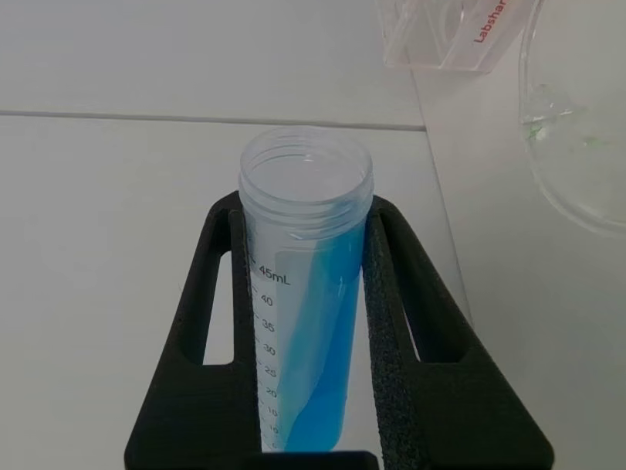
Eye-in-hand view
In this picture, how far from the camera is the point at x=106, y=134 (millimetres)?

350 mm

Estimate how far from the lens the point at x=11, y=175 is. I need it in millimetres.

322 mm

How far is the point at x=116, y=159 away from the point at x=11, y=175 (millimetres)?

70 mm

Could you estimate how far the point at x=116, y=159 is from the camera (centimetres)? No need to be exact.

35 cm

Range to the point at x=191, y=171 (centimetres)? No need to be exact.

36 cm

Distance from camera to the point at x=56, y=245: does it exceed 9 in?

yes

